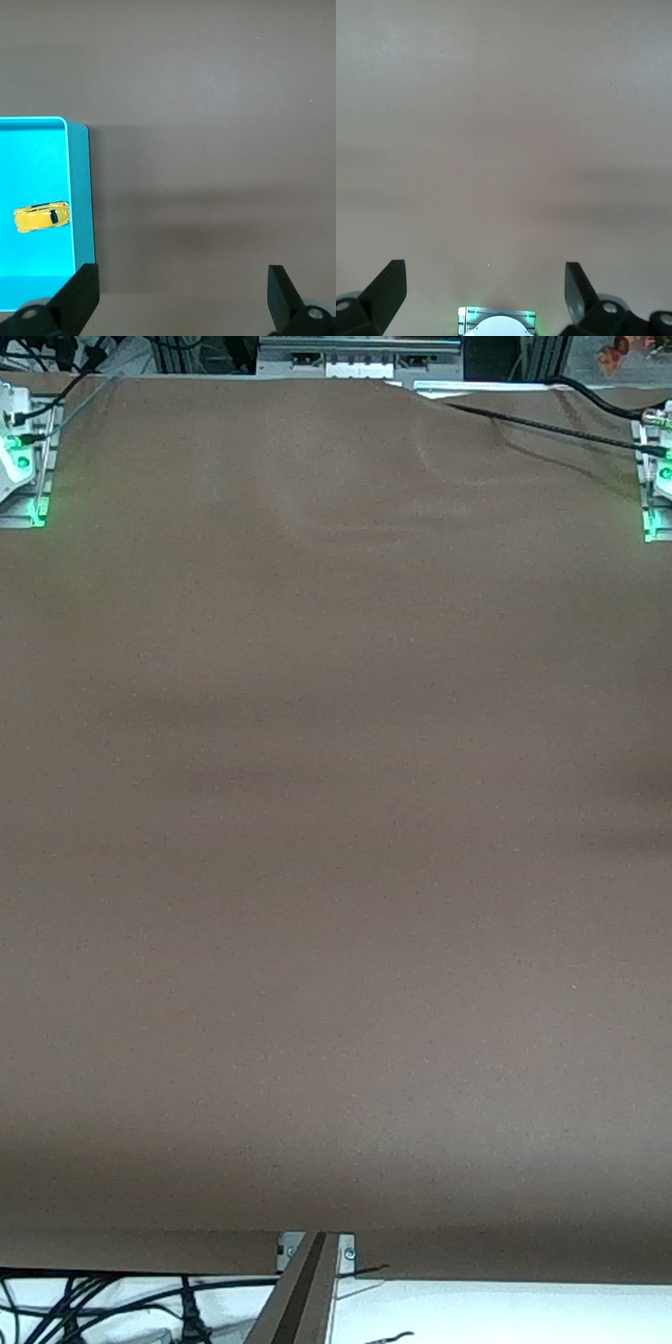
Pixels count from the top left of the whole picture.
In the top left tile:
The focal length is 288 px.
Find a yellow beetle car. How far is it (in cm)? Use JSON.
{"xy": [41, 217], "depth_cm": 52.3}
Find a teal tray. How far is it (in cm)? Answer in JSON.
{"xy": [83, 203], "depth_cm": 49.5}
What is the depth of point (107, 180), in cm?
54.6
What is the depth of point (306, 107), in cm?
52.3
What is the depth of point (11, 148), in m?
0.539
